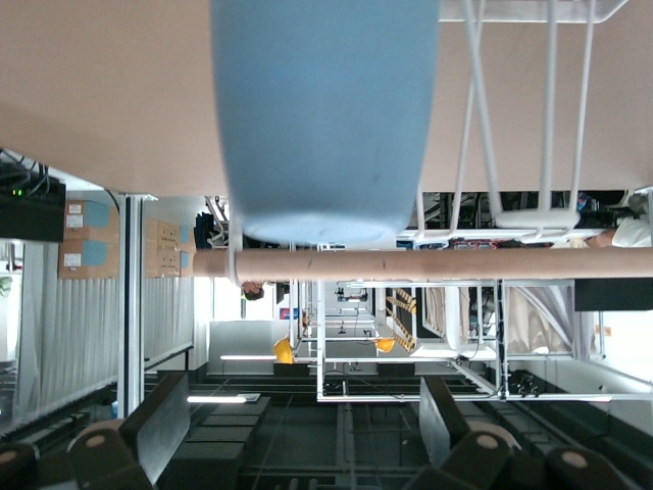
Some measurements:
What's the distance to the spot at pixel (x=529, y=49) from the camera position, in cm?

31.1

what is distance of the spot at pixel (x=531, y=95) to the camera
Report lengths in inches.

15.5

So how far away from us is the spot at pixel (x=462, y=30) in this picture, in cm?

28.5

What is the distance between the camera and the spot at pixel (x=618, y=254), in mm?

173

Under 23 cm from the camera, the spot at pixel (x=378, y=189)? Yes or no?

yes

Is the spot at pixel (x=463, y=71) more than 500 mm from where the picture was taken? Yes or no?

no

